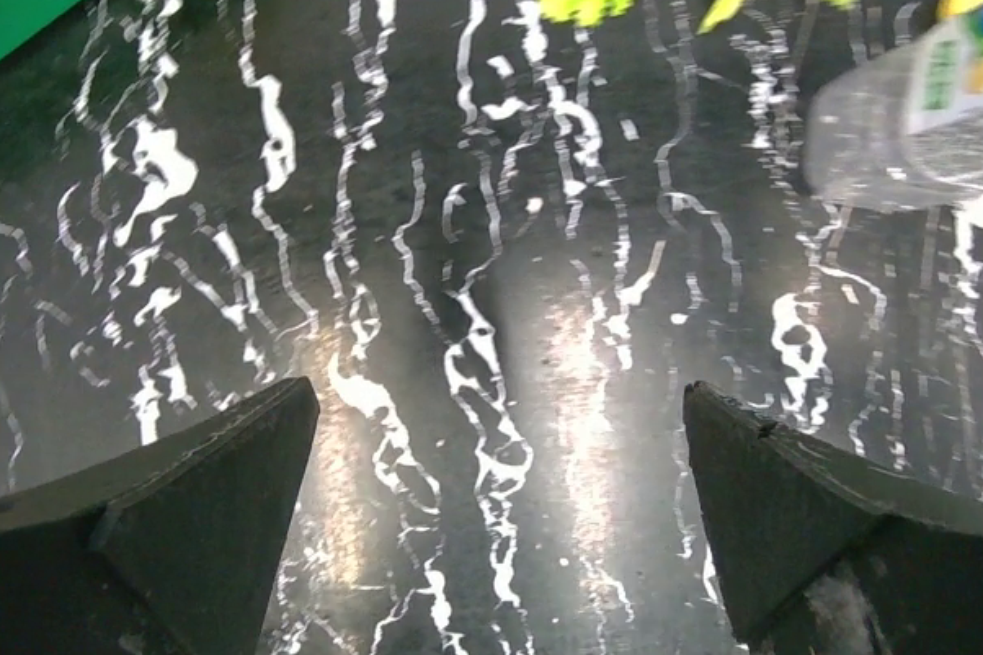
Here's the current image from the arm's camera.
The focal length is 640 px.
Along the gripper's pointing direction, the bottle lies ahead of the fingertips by 121 mm.
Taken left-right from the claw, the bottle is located 155 mm right.
